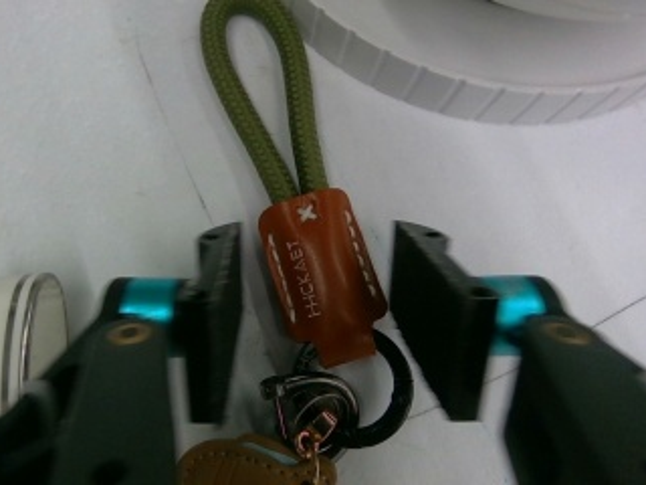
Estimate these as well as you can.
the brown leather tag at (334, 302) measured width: 2.2 cm.
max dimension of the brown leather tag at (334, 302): 3.9 cm.
